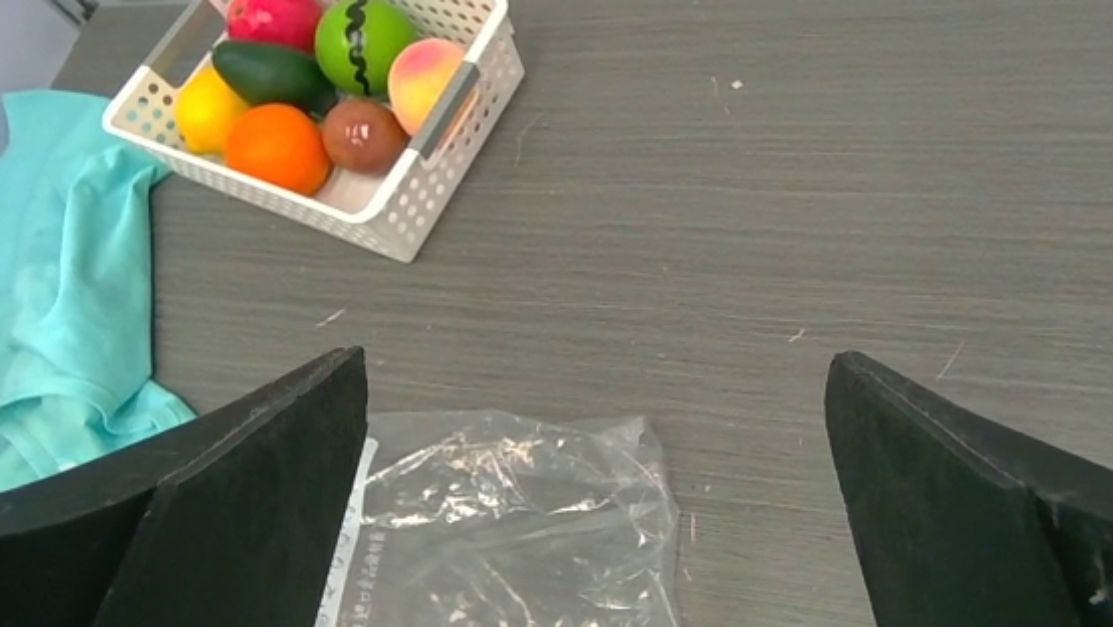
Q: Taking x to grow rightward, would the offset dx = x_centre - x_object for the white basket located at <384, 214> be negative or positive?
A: positive
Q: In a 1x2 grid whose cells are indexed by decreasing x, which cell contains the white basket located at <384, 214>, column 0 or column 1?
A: column 1
